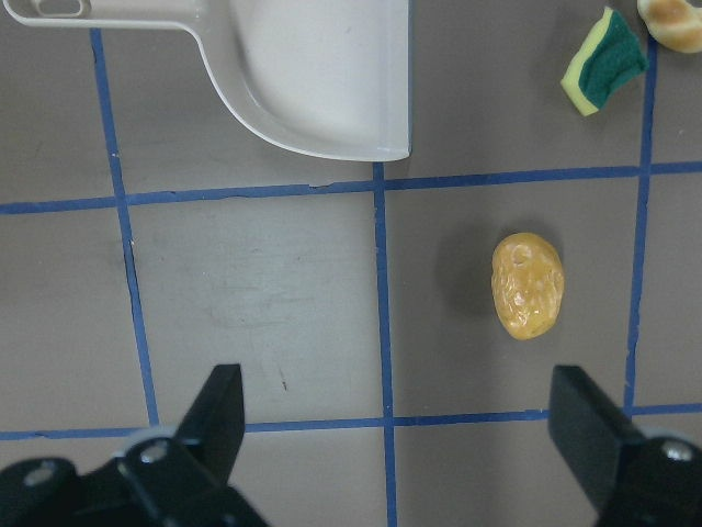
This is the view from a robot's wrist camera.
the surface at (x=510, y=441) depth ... 0.494 meters.
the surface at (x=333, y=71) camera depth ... 0.446 meters.
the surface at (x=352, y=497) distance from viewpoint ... 0.500 meters.
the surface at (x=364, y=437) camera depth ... 0.493 meters.
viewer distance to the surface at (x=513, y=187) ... 0.463 meters.
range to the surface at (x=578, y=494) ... 0.502 meters.
